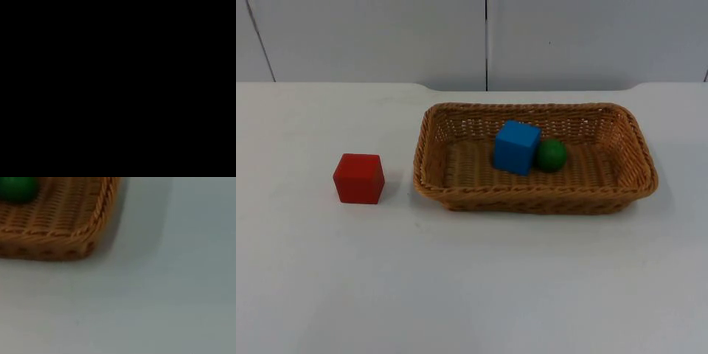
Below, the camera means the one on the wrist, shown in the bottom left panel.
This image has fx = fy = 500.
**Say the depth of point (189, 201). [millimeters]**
around 586 millimeters

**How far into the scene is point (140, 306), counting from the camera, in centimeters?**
around 48.7 centimeters

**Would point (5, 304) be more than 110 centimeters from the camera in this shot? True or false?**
false

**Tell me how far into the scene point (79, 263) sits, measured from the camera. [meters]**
around 0.534 meters

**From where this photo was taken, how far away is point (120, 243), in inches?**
around 21.6 inches

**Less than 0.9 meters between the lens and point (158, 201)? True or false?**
true

